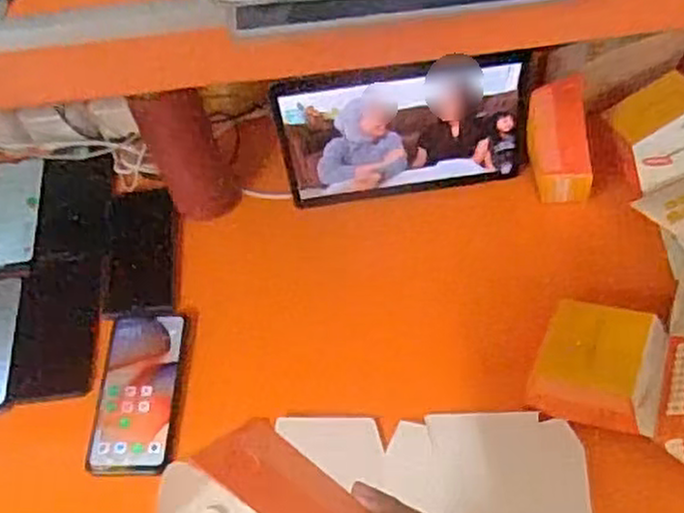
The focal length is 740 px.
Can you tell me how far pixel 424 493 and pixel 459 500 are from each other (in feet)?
0.107

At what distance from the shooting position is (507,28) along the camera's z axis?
0.547 metres

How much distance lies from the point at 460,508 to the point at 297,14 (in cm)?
42.5

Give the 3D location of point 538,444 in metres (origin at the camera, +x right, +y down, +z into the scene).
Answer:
(0.175, 0.168, 0.637)

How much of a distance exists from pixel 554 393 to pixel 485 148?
272mm

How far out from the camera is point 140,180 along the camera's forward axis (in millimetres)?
862

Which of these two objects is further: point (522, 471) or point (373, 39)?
point (522, 471)

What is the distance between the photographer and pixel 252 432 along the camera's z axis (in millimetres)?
361

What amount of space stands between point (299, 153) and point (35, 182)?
31.2 cm

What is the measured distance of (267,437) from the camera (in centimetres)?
36.3

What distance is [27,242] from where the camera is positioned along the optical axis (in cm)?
82.7

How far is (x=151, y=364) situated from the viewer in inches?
28.89

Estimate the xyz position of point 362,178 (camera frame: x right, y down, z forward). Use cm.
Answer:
(2.3, -8.0, 80.7)

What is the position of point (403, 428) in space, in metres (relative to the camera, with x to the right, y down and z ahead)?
(0.058, 0.160, 0.672)

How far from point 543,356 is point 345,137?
0.291m

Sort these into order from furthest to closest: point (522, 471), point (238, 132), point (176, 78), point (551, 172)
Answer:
point (238, 132) > point (551, 172) > point (522, 471) > point (176, 78)

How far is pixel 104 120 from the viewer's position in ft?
2.914

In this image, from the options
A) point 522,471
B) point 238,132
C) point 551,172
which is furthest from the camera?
point 238,132

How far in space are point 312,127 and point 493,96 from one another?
0.180 metres

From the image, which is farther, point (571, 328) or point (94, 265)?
point (94, 265)

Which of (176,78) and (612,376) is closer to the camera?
(176,78)

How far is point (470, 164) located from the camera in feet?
2.661

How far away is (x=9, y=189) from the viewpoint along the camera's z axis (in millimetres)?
848
